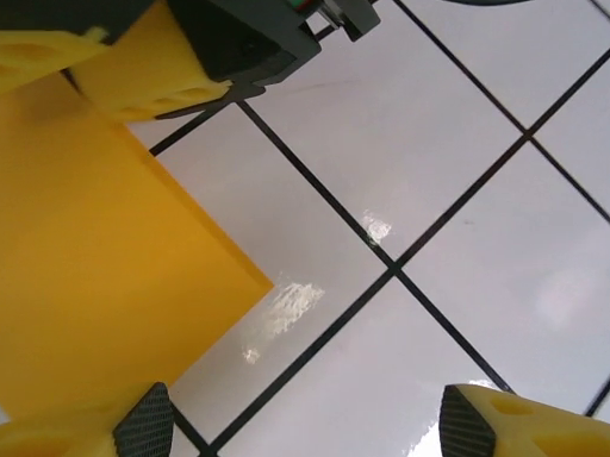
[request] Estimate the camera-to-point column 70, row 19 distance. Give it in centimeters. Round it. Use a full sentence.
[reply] Looking through the camera, point column 70, row 19 is about 8 centimeters away.
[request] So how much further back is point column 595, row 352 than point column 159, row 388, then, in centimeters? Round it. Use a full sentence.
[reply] Along the optical axis, point column 595, row 352 is offset behind point column 159, row 388 by 12 centimeters.
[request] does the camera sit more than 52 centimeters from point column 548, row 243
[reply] No
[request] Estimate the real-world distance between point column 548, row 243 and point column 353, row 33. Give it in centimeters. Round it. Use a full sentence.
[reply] The vector from point column 548, row 243 to point column 353, row 33 has a length of 14 centimeters.
